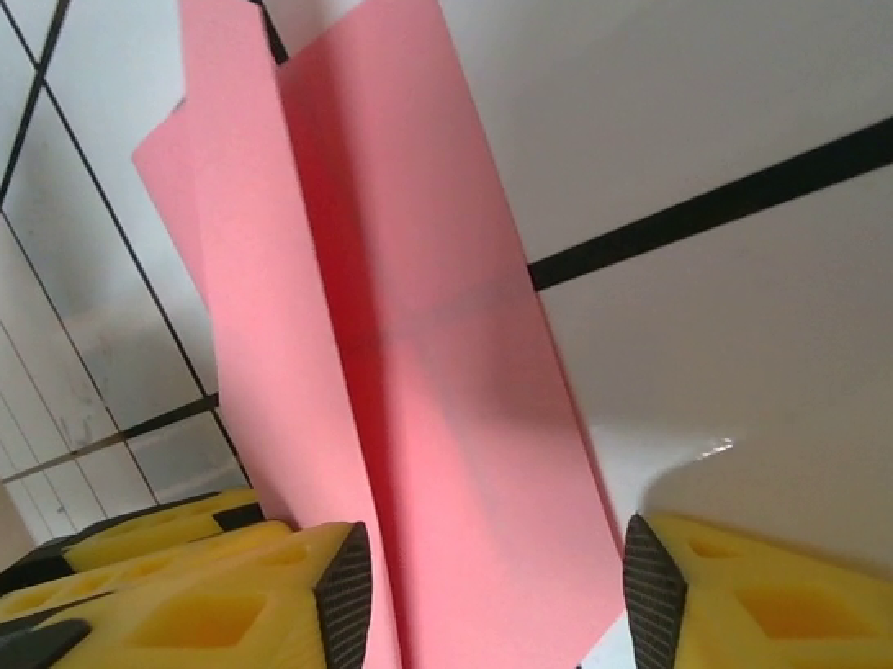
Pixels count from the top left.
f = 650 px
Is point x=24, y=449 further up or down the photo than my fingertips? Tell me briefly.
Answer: Point x=24, y=449 is further up in the photo.
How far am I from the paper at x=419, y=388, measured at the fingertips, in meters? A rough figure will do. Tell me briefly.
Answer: That's about 0.03 meters.
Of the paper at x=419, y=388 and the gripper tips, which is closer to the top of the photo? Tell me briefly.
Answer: The paper at x=419, y=388 is closer to the top edge than the gripper tips.
